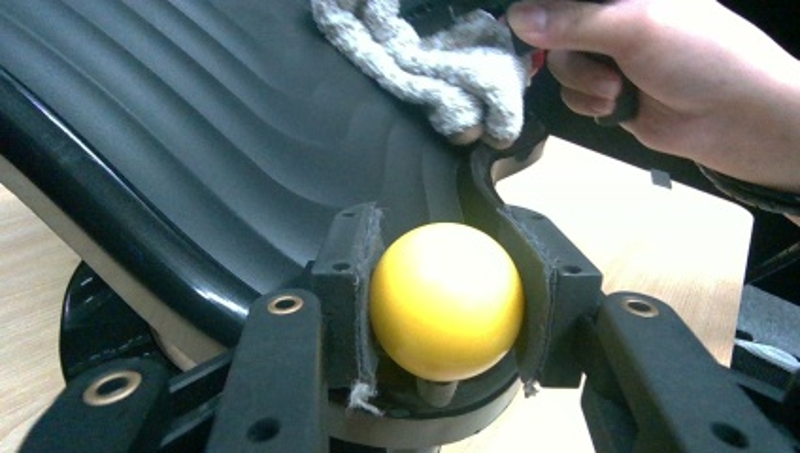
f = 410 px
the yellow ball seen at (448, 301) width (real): 0.034 m.
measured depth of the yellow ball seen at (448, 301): 0.080 m.
